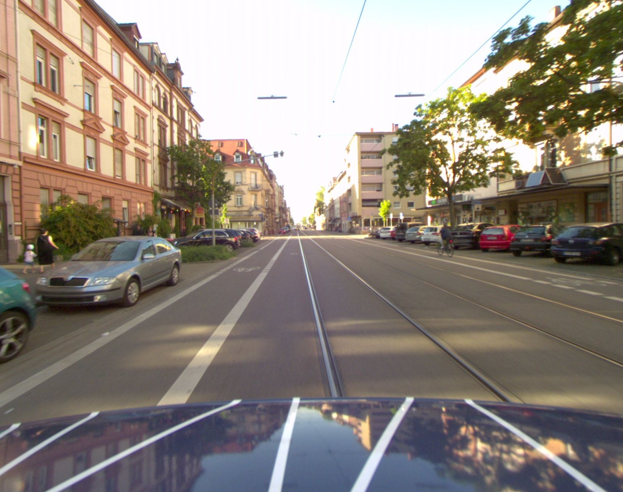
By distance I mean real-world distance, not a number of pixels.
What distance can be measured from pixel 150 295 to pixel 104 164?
16.6 meters

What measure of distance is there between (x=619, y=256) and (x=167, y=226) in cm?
2705

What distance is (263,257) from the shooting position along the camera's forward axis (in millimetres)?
18918

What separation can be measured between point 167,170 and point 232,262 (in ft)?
61.9

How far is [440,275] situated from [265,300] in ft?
20.3

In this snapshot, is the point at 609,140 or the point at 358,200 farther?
the point at 358,200

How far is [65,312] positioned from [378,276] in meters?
8.31

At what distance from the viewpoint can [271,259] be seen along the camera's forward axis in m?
17.5

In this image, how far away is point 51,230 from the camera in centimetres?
1526

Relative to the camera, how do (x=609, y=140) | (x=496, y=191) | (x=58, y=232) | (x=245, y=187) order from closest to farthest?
(x=58, y=232)
(x=609, y=140)
(x=496, y=191)
(x=245, y=187)

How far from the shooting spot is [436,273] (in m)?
11.7

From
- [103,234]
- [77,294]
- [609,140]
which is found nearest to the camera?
[77,294]

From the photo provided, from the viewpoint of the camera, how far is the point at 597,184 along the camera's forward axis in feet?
66.3

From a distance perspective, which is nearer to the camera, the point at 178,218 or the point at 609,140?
the point at 609,140

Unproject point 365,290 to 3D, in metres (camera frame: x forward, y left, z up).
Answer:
(8.76, -1.36, -1.13)

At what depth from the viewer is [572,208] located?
22038 mm

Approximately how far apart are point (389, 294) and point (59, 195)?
1810 cm

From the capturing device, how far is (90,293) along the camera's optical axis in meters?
6.29

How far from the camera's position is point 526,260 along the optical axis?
14.9 meters

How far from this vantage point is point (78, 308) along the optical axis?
6.11 m

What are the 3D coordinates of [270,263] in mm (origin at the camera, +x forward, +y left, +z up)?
(15538, 1932, -806)

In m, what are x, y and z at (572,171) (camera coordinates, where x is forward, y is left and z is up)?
(21.89, -16.48, 4.74)

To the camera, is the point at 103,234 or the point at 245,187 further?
the point at 245,187
